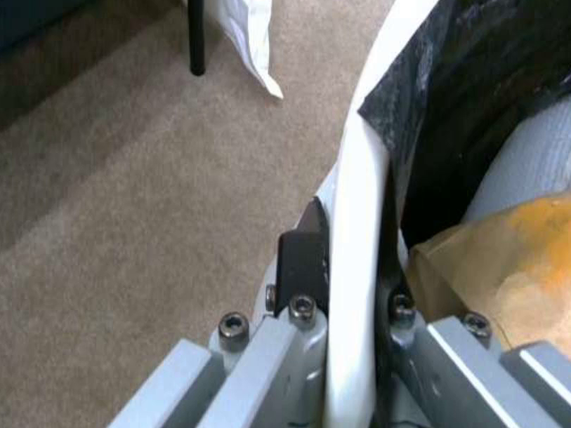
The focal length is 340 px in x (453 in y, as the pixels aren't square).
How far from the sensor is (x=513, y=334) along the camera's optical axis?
107 millimetres

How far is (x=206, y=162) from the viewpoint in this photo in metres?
0.529

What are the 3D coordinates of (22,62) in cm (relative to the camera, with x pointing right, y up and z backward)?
(-40.0, 17.3, -53.7)

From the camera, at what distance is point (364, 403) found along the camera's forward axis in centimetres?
8.4

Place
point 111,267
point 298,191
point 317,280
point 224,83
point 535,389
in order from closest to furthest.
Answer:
point 535,389 < point 317,280 < point 111,267 < point 298,191 < point 224,83

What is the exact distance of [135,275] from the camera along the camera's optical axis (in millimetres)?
440

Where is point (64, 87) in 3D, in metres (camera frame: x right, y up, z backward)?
(-0.336, 0.144, -0.534)

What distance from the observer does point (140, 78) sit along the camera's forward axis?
0.569 metres

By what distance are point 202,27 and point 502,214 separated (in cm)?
52.1

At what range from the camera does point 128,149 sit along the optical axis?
51.2cm

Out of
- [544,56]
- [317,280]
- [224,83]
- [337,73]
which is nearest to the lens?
[317,280]

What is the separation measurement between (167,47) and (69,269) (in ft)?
1.078

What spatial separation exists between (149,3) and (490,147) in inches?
25.05

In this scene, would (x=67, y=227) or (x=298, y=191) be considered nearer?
(x=67, y=227)

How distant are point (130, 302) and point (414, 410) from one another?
0.411 metres

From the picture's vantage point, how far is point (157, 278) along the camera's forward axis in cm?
44.4

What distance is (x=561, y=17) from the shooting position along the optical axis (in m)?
0.150

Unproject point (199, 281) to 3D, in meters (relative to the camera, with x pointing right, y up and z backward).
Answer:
(-0.113, -0.066, -0.453)

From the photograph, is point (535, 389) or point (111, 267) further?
point (111, 267)

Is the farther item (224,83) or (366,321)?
(224,83)

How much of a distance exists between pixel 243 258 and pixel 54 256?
233 mm

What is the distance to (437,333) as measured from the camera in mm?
78

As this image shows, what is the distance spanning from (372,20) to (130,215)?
1.919 ft
